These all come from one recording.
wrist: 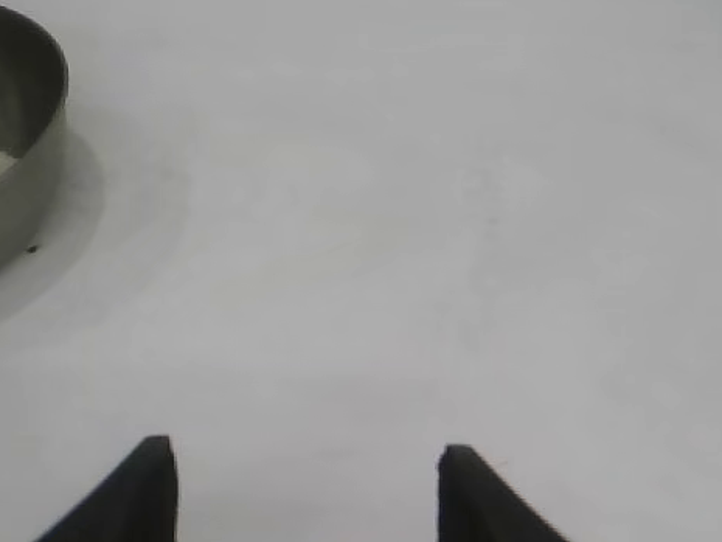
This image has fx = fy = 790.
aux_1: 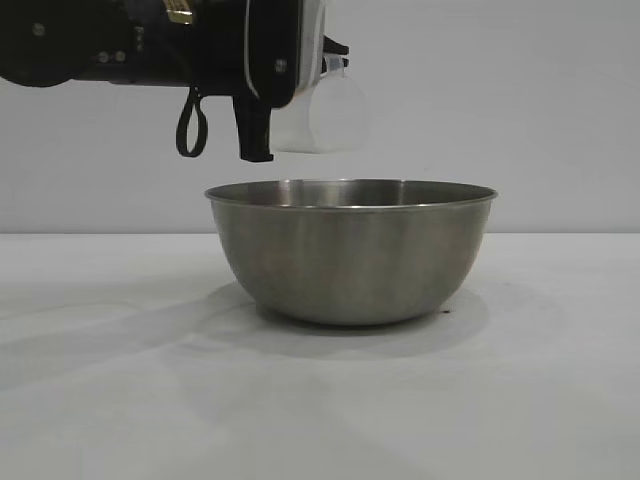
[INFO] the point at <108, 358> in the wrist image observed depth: 40 centimeters
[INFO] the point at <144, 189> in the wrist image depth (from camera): 48 centimeters
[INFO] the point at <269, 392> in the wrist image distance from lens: 39 centimeters
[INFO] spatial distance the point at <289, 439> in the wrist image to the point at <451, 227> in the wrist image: 17 centimeters
